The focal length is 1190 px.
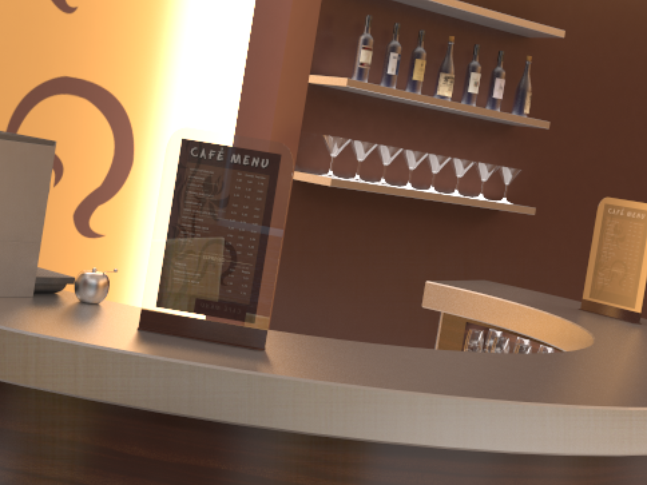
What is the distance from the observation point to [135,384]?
7.08 feet

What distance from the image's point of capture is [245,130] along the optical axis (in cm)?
642

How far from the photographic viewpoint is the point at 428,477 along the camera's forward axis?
2257mm

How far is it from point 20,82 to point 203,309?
2856 mm

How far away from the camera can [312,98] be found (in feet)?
16.9

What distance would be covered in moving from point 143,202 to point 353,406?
3.52 meters

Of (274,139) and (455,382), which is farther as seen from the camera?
(274,139)

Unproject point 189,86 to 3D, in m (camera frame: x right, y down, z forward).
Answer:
(-0.63, -0.74, 5.62)

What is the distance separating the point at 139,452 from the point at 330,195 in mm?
3154

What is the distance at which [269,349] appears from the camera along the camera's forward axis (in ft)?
7.87

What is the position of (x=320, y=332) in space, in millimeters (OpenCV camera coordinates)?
(-13, 403, 5380)

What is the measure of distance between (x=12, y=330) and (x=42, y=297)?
16.5 inches

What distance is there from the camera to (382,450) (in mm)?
2231

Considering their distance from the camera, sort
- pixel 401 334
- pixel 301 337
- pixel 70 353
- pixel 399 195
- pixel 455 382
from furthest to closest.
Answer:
pixel 401 334, pixel 399 195, pixel 301 337, pixel 455 382, pixel 70 353

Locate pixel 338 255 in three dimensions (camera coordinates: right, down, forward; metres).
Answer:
(0.07, 0.06, 5.38)

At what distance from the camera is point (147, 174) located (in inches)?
218

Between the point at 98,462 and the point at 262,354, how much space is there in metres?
0.36

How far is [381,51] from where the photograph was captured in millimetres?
5342

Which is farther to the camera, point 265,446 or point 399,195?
point 399,195

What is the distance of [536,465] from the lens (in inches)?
91.9

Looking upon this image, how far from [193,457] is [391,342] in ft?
11.4

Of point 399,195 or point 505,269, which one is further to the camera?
point 505,269

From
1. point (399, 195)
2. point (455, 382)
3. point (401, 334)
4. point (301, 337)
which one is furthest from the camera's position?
point (401, 334)
